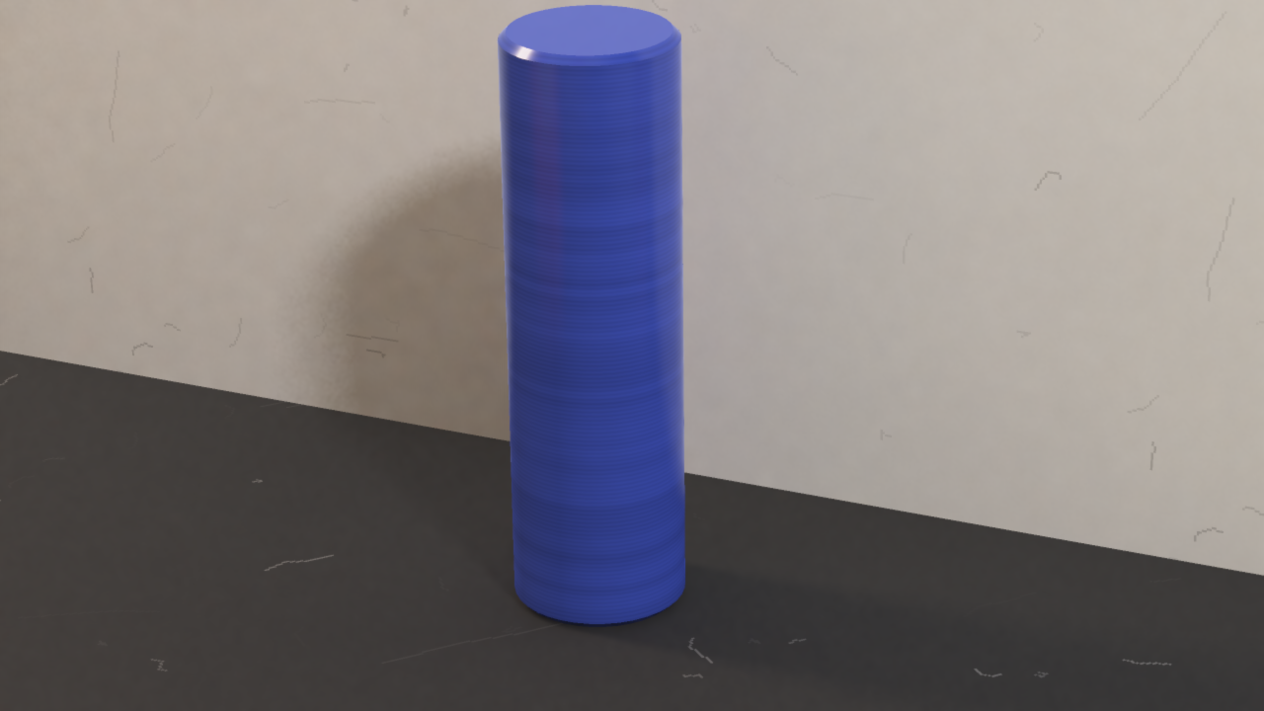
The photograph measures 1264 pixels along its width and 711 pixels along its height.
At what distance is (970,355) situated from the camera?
46.8 cm

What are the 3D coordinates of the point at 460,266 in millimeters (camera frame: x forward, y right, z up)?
(500, -28, 15)

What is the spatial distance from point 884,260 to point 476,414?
81mm

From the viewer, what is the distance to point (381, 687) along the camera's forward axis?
0.434 meters

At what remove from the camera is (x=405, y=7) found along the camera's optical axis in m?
0.485

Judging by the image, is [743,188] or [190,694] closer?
[190,694]

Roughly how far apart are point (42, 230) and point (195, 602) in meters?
0.102

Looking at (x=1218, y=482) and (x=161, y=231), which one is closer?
(x=1218, y=482)

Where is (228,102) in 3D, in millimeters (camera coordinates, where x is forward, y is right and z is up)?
(506, -67, 42)

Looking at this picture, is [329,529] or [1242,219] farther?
[329,529]

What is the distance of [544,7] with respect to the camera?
18.71 inches

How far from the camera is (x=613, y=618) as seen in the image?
44.7 cm

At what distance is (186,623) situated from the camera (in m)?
0.452

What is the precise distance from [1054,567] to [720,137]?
0.083 metres

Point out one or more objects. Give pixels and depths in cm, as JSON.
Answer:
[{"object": "cylinder", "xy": [594, 310], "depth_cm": 42.8}]

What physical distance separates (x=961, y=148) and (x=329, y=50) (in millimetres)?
107

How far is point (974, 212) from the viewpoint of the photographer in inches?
18.05

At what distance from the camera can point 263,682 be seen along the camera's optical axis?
0.435 meters
